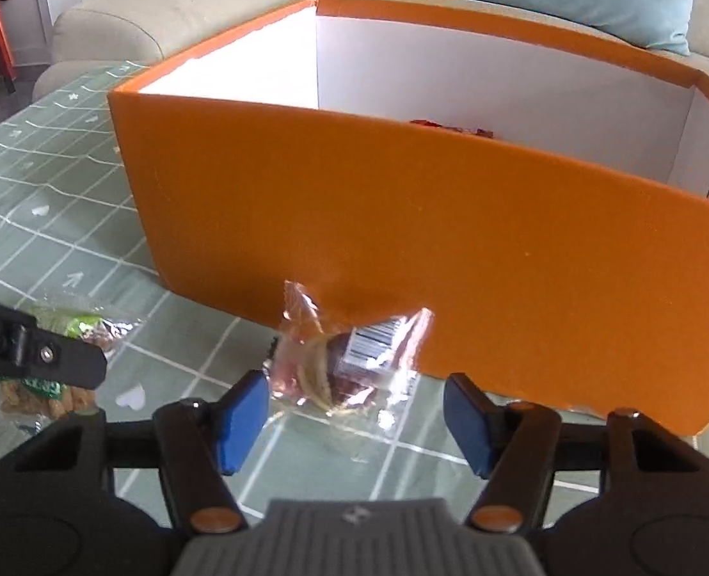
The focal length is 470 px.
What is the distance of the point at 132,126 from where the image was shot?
0.589ft

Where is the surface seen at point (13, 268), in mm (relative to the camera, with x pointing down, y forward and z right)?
(-11, 269, -234)

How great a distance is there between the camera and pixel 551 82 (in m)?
0.29

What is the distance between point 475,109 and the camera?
33.1cm

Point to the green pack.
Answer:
(77, 329)

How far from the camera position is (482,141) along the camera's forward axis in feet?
0.43

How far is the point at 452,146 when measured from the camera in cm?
13.6

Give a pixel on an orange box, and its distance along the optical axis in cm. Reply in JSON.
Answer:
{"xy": [461, 246], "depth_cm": 15.9}

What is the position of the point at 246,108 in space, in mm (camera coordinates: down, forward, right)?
(-61, 154, -37)

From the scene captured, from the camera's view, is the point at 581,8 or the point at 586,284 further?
the point at 581,8

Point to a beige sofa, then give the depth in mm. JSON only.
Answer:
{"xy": [160, 9], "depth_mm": 669}

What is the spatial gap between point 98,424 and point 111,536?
3.5 centimetres

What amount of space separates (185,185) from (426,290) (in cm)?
10.8

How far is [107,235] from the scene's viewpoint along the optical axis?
0.29 meters

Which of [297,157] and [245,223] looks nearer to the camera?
[297,157]

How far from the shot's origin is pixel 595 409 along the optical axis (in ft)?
0.62

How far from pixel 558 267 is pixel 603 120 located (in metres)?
0.21

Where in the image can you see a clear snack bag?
[349,358]

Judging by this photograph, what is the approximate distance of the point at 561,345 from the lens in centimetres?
17.1

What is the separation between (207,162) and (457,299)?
0.11 m

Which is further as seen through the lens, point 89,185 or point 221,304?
point 89,185
